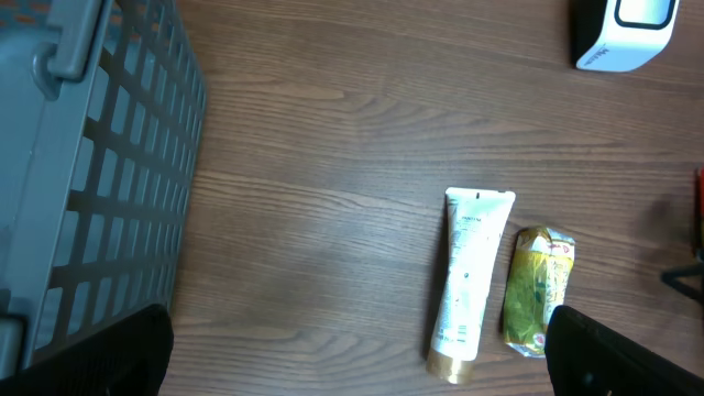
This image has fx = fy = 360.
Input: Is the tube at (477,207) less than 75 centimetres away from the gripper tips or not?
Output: yes
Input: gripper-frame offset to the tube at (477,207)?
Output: right by 13.7 centimetres, then down by 11.1 centimetres, then forward by 28.2 centimetres
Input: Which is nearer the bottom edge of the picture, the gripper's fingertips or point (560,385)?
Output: point (560,385)
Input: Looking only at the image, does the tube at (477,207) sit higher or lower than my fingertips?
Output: higher
